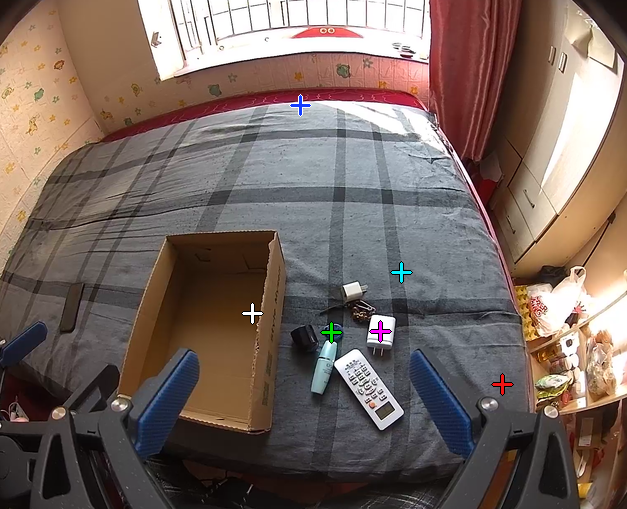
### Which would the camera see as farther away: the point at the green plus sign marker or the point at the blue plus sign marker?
the point at the blue plus sign marker

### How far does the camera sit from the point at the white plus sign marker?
17 in

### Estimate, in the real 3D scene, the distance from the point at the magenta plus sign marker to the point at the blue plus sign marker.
34 in

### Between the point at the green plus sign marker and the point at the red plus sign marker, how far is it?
13 in

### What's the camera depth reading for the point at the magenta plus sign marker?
15 in

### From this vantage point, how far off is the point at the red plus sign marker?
12 in

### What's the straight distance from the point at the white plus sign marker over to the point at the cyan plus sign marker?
11 in

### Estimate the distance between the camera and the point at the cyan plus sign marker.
18 in

